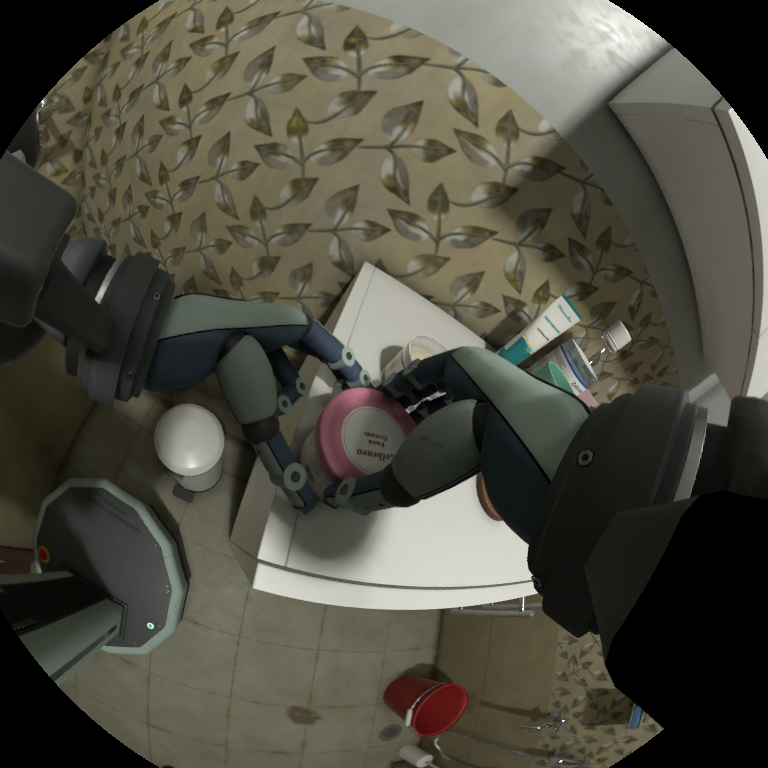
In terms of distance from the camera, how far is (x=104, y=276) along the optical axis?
0.169 feet

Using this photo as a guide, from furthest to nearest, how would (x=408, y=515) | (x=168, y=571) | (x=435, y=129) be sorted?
(x=168, y=571)
(x=435, y=129)
(x=408, y=515)

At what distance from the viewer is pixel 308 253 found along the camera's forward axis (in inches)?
14.48

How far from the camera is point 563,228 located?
27.5 centimetres

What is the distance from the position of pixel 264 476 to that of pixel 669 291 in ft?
2.392

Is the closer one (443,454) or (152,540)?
(443,454)

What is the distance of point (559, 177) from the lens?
0.222 m

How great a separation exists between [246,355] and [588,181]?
43.7cm

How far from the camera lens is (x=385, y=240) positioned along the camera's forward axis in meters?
0.343

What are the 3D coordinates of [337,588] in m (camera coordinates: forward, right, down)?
(0.136, -0.030, 0.132)

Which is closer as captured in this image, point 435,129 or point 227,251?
point 435,129

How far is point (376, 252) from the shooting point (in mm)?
358

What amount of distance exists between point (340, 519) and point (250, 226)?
41.8cm

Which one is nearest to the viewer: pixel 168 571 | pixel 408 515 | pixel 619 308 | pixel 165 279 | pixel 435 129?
pixel 165 279

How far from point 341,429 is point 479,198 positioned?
0.332 metres

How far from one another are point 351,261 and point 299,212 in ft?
0.362

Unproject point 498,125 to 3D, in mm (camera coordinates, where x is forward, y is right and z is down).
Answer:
(193, 138, -311)

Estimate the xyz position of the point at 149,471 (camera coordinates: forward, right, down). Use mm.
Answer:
(669, -846, 316)

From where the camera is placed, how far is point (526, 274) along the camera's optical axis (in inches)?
13.56

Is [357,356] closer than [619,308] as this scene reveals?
Yes

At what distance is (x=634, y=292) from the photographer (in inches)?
12.07

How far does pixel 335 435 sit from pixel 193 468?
25.64 inches

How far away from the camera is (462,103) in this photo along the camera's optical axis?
0.180m
